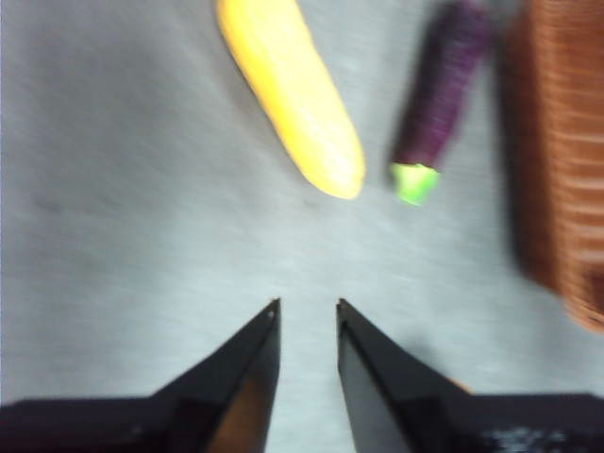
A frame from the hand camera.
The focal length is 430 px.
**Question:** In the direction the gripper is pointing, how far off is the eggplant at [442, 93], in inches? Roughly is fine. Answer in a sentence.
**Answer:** In the gripper's forward direction, the gap from the tips to the eggplant at [442, 93] measures 8 inches.

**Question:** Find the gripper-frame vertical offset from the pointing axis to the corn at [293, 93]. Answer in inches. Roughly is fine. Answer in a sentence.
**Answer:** The up/down move of the end effector in its own frame that lines it up with the corn at [293, 93] is 2 inches up.

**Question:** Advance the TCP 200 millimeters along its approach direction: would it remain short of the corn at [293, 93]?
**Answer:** No

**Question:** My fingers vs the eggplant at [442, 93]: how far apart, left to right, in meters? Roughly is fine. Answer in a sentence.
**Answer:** For the fingers to line up with the eggplant at [442, 93], the hand should shift 0.09 meters to the right.

